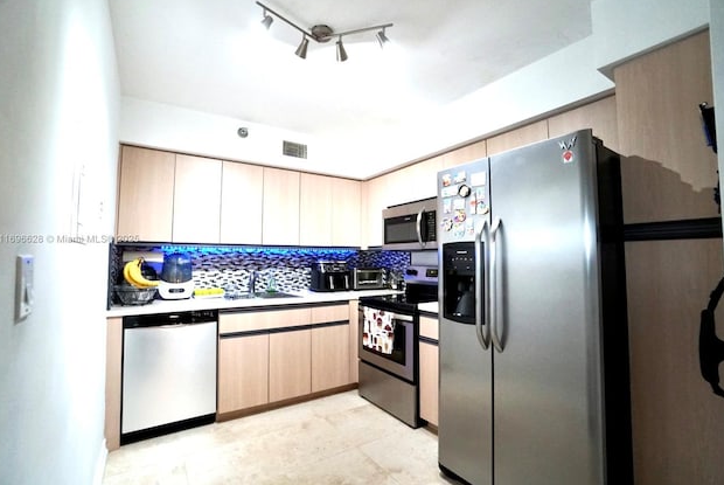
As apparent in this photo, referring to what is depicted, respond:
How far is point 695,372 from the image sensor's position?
139 centimetres

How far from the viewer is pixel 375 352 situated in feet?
9.79

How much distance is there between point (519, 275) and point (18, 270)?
1.79 m

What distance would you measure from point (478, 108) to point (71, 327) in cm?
273

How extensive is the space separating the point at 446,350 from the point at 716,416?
114cm

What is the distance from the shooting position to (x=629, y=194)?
63.4 inches

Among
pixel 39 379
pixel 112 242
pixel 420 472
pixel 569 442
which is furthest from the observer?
pixel 112 242

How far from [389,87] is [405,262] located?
6.34 ft

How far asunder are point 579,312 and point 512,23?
1584 mm

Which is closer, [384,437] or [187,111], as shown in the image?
[384,437]

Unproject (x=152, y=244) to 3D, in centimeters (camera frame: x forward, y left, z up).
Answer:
(279, 175, -2)

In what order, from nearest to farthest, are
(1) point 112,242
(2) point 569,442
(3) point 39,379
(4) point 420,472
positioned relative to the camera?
(3) point 39,379, (2) point 569,442, (4) point 420,472, (1) point 112,242

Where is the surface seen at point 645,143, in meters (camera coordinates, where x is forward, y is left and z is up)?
(1.55, -1.33, 0.47)

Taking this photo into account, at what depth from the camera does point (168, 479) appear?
198 centimetres

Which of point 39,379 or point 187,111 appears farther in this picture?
point 187,111

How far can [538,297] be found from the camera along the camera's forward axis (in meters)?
1.58

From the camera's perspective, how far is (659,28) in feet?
4.89

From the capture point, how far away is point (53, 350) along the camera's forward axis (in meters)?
0.95

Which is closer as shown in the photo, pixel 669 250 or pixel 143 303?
pixel 669 250

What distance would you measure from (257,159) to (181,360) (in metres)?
1.86

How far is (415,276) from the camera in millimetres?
3351

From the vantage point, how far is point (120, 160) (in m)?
2.66

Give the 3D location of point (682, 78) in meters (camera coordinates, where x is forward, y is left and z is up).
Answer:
(1.44, -1.40, 0.71)
